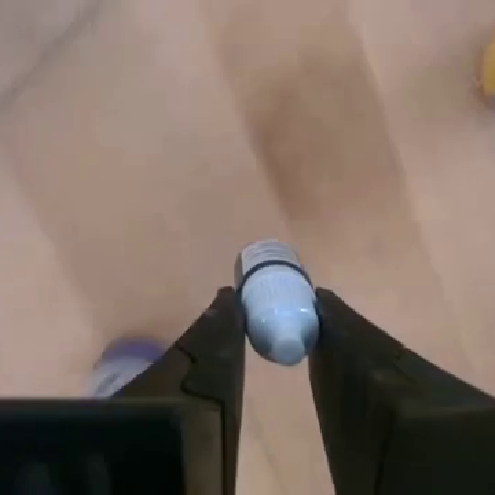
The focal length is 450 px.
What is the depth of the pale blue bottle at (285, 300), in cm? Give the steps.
Real size ≈ 1.6 cm
Edge pixels: (242, 310), (315, 294)
Size in pixels = √((315 - 242)² + (310 - 294)²) = 75 px
Depth = focal length · real size / size in pixels = 450 · 1.6 / 75 = 9.6 cm
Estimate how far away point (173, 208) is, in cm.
17.7
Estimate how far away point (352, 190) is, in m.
0.171
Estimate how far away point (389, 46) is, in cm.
16.0
